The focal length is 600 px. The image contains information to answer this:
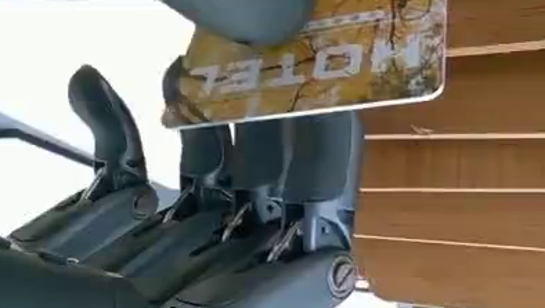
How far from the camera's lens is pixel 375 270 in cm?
21.5

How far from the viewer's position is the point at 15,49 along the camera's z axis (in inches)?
15.44

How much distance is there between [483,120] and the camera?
0.14 meters

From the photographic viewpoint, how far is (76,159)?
3784 millimetres

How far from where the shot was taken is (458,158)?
168mm

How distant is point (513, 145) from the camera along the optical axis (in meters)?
0.16

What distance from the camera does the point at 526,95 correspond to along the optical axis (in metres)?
0.14

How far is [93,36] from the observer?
1.177 ft

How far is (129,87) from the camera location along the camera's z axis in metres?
0.45
